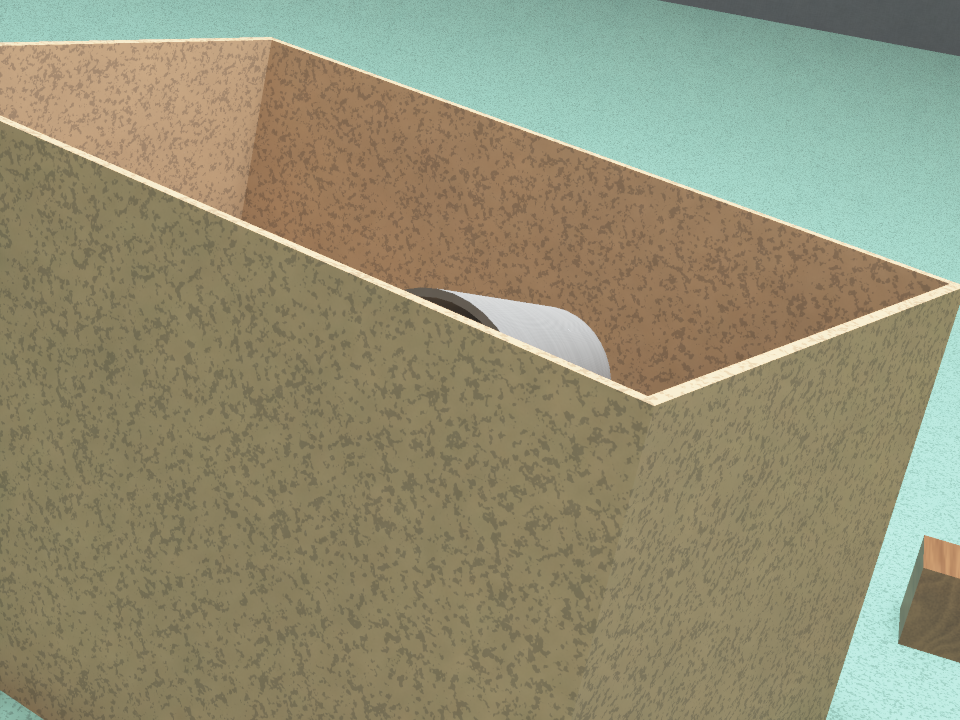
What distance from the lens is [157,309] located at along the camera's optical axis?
594 millimetres

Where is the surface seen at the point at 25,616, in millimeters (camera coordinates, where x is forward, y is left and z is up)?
(662, 174, -98)

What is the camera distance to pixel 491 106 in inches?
77.06

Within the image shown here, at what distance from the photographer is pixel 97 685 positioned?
2.115ft

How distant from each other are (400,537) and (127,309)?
134 millimetres

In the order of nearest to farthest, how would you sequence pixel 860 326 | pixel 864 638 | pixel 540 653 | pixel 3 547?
1. pixel 540 653
2. pixel 860 326
3. pixel 3 547
4. pixel 864 638

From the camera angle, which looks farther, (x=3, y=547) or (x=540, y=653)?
(x=3, y=547)

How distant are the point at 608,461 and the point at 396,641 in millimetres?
106

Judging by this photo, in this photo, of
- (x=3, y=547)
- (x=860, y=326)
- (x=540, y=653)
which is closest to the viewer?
(x=540, y=653)

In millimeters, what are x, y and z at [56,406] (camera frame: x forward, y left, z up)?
(632, 155, -17)

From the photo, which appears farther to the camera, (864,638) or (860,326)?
(864,638)

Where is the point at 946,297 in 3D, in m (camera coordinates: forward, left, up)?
(0.682, -0.184, 0.025)

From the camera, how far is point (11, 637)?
66.9cm

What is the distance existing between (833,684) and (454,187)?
289mm

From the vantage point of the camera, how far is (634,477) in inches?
19.51

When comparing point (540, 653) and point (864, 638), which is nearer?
point (540, 653)

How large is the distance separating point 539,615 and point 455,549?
35 millimetres

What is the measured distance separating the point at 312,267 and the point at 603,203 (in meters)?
0.26

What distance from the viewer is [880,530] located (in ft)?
2.38

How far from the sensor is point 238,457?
584 mm

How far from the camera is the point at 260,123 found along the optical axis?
2.920 feet

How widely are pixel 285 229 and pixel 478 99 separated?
3.660 feet

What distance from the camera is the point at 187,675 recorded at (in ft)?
2.02
